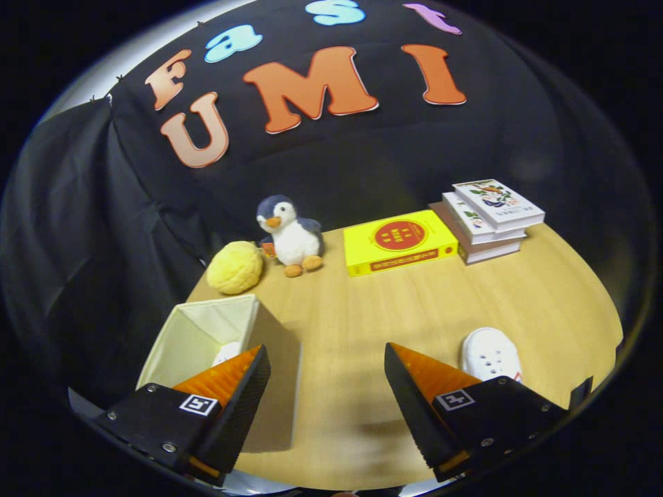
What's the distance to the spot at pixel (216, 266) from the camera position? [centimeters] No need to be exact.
55 centimeters

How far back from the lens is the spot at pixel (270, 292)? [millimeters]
564 millimeters

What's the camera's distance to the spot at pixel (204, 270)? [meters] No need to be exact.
1.06 meters

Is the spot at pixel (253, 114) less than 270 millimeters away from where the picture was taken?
no

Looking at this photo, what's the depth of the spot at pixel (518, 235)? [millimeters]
393 millimeters

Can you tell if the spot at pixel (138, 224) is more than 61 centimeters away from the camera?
yes

